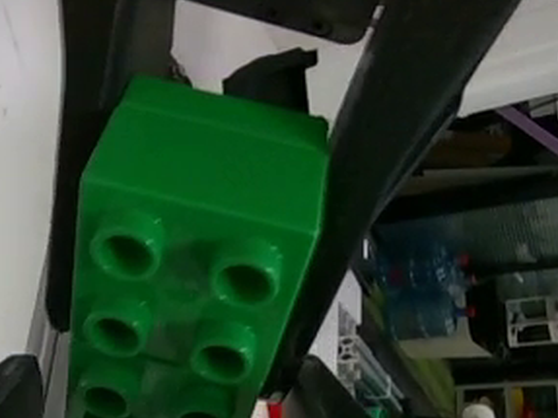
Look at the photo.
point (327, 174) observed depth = 111 millimetres
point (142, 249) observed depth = 105 millimetres
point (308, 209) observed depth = 104 millimetres
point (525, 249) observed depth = 4502 millimetres
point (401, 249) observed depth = 4426 millimetres
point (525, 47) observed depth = 443 millimetres
